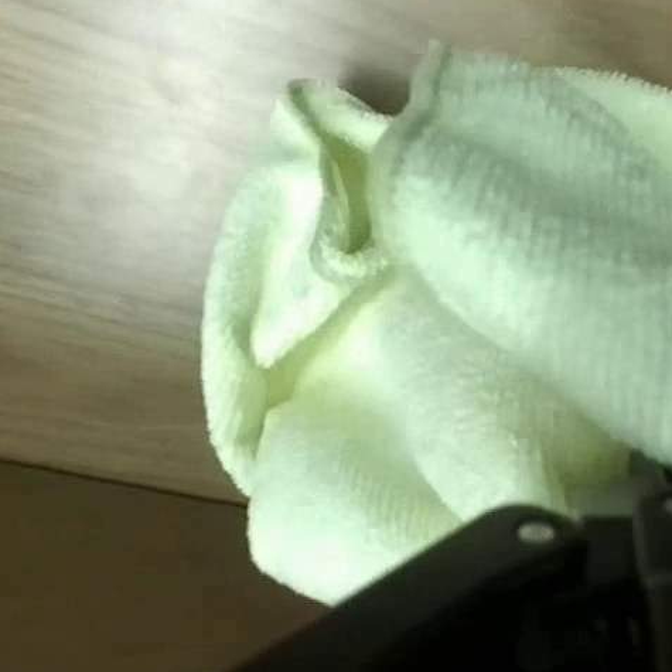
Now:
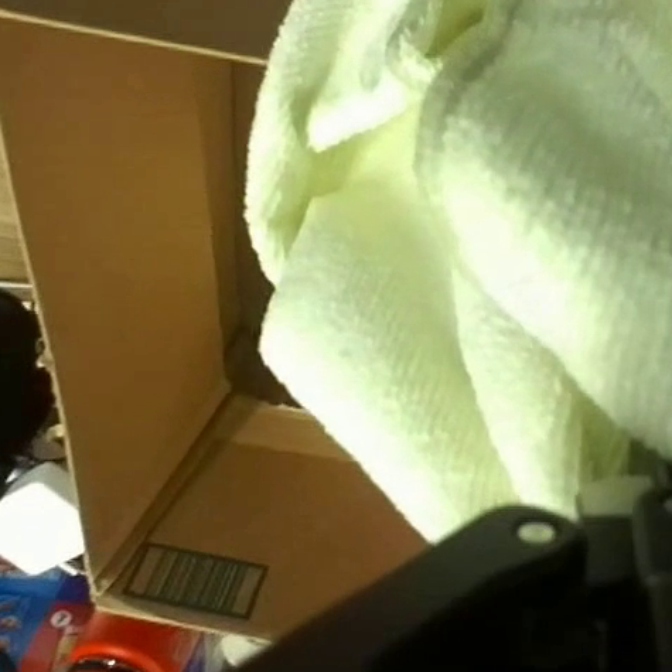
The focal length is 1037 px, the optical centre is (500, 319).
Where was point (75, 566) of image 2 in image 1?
out of view
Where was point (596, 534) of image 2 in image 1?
on the gripper
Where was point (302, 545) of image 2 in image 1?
out of view
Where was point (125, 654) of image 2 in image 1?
out of view
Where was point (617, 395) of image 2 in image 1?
moved
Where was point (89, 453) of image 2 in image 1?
out of view
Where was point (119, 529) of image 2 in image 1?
out of view
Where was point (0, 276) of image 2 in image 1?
out of view
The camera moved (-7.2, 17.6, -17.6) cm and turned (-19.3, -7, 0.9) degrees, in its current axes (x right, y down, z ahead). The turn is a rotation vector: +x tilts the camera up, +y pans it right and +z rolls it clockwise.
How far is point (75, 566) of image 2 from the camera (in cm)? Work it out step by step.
Match in image 1: out of view, so can't triangulate
Depth by eye ≈ 82.6 cm
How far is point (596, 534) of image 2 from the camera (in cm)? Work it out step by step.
Match in image 1: it moves with the camera, so can't triangulate
Depth by eye ≈ 12.9 cm
